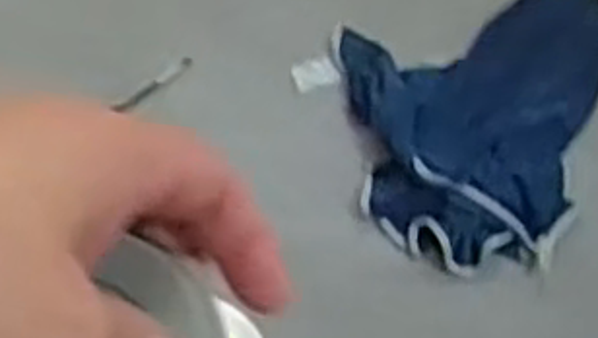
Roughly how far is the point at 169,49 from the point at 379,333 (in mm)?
341

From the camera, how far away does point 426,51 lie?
48.18 inches

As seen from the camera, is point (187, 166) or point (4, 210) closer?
point (4, 210)

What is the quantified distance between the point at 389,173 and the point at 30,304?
3.154ft

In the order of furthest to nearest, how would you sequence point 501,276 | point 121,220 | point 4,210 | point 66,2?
point 66,2, point 501,276, point 121,220, point 4,210

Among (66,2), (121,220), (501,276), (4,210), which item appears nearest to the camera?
(4,210)

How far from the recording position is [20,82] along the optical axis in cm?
167.0

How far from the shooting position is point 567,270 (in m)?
1.185

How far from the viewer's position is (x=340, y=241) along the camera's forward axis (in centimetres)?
122.4

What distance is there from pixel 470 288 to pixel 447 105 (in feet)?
0.567

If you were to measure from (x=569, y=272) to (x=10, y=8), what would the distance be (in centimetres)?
84.5

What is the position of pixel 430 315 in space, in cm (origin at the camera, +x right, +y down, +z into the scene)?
(12.3, 13.8, 121.4)

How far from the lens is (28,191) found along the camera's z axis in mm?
251

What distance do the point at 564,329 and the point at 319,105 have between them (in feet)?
1.013

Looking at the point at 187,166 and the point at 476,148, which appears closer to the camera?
the point at 187,166

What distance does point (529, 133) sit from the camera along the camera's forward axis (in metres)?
1.222

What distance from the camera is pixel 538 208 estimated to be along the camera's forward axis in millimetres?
1202

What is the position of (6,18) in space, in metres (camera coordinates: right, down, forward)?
(-0.372, -0.192, 1.675)

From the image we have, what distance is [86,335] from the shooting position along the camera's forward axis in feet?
0.863

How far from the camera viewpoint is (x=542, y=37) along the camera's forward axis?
1251 mm

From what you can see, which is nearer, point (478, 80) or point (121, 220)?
point (121, 220)

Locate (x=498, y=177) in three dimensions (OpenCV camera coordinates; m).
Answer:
(0.187, 0.008, 1.210)

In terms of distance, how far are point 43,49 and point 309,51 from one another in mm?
544
